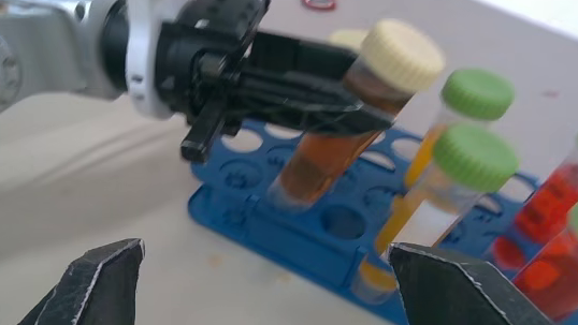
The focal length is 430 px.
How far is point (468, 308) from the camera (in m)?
0.072
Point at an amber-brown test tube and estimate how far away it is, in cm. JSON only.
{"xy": [398, 62], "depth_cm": 17.5}
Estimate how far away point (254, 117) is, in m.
0.202
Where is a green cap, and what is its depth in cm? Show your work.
Pixel: (472, 156)
Edge pixels: (446, 131), (504, 184)
Apparent span = √((504 − 446)² + (184 − 131)²) = 79 px
Physical span ≈ 3.3 cm
Depth = focal length × physical span / apparent span = 430 × 3.3 / 79 = 18.0 cm
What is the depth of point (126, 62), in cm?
20.8
